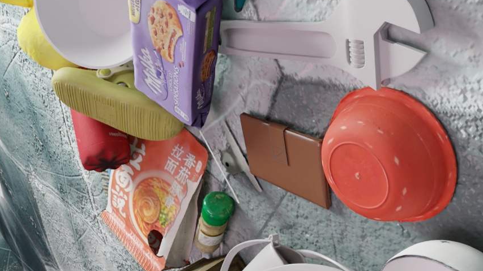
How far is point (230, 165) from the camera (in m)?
0.625
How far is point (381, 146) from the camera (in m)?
0.427
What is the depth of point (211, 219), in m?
0.711
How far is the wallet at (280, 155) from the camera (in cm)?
56.9
